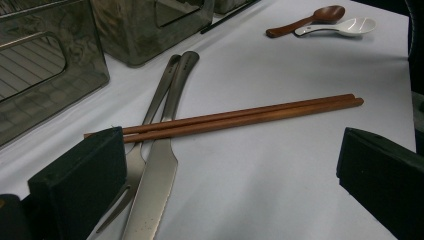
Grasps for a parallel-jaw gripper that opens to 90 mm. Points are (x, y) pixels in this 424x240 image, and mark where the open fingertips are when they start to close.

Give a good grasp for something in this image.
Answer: [[253, 103], [271, 132]]

